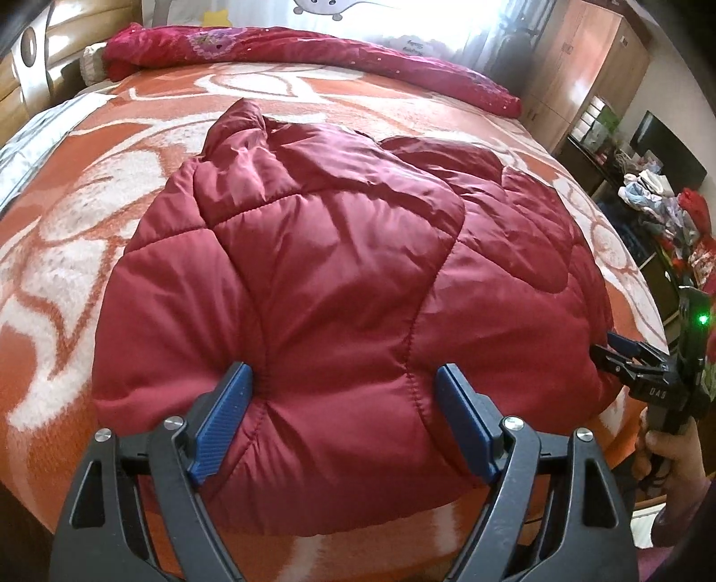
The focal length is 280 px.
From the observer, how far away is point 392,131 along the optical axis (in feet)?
1.455

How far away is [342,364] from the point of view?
0.111 metres

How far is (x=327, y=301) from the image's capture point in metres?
0.118

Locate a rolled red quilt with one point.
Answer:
[313, 53]

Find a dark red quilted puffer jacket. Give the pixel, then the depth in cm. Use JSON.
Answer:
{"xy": [340, 268], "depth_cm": 12.4}

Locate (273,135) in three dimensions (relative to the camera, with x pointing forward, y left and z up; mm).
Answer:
(195, 59, 129)

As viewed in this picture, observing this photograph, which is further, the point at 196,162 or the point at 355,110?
the point at 355,110

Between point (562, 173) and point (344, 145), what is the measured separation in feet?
2.968

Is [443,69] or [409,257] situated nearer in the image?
[409,257]

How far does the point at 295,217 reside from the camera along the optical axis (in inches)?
5.40

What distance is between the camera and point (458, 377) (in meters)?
0.098

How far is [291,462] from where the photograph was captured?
0.301 feet

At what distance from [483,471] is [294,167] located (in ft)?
0.600

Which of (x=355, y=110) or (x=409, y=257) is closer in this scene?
(x=409, y=257)

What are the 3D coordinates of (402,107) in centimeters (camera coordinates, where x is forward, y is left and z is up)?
(55.7, -14.1, 45.7)

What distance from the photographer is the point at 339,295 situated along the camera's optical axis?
11.9 cm

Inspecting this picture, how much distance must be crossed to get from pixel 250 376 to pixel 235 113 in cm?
22.0

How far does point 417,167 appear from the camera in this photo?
0.210 m

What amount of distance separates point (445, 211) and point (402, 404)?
0.114 metres
